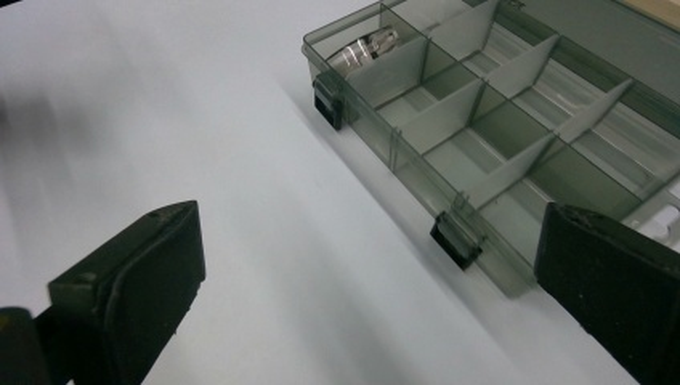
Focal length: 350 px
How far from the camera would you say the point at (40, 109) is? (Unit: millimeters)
approx. 262 mm
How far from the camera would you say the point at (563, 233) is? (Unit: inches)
approx. 3.2 in
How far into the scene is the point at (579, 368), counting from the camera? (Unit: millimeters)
approx. 157 mm
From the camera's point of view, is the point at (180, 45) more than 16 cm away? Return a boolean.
true
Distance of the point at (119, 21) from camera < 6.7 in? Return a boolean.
false
